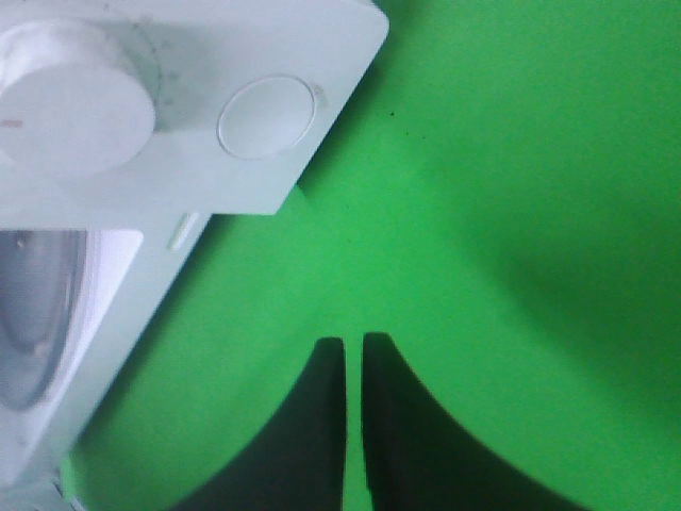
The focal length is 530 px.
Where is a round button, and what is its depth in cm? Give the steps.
Pixel: (268, 116)
Opposite edges: (220, 141), (312, 94)
Apparent span = sqrt((312 - 220)**2 + (141 - 94)**2) = 103 px
Physical span ~ 3.2 cm
Depth = focal length * physical span / apparent span = 530 * 3.2 / 103 = 16.5 cm
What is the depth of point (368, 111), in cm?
19.7
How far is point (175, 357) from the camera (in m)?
0.289
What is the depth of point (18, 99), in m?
0.111
